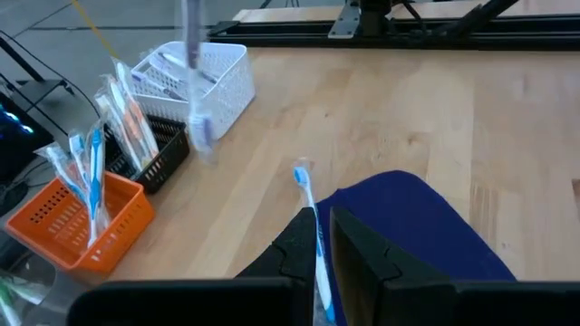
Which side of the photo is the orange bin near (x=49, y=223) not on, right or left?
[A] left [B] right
B
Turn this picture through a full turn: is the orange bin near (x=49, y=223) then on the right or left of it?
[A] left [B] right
A
